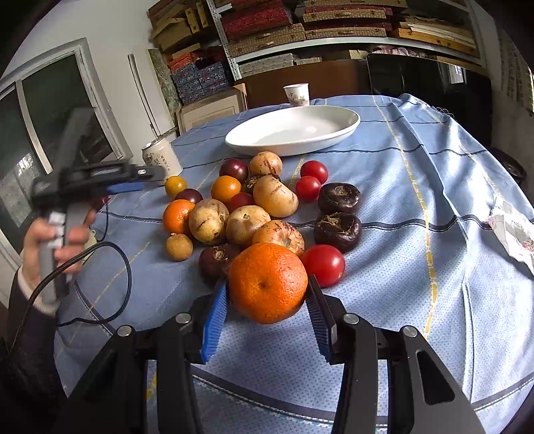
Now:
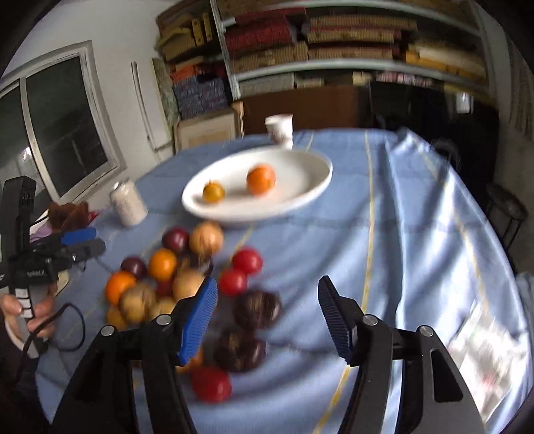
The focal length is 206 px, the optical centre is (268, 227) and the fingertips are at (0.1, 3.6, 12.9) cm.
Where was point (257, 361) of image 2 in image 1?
[358, 235]
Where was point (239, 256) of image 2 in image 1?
[307, 167]
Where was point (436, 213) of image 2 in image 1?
[447, 144]
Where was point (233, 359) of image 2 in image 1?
[340, 232]
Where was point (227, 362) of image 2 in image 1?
[336, 235]
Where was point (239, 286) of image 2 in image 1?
[316, 186]
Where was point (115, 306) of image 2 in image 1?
[178, 232]
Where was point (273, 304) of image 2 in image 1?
[355, 191]
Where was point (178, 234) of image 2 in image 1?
[235, 164]
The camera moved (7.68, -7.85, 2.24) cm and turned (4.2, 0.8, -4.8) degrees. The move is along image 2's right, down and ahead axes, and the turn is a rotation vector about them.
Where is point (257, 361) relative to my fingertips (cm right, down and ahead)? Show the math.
In image 1: (358, 235)
Lens distortion: too large to triangulate
Depth by eye ≈ 12.9 cm
Right of the camera ≈ -0.8 cm
Down from the camera ≈ 9.9 cm
Offset = (right, down, depth) - fingertips = (-0.8, 9.9, 12.9) - (0.1, 3.6, 12.9) = (-0.9, 6.3, 0.0) cm
Between the fingers? no
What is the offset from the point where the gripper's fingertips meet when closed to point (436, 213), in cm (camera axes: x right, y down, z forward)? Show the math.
In image 1: (447, 144)
Lens distortion: too large to triangulate
Depth by eye ≈ 21.4 cm
Right of the camera ≈ 23.1 cm
Down from the camera ≈ -2.0 cm
Offset = (right, down, depth) - fingertips = (23.1, -2.0, 21.4) - (0.1, 3.6, 12.9) = (23.0, -5.6, 8.5) cm
Between the fingers? no
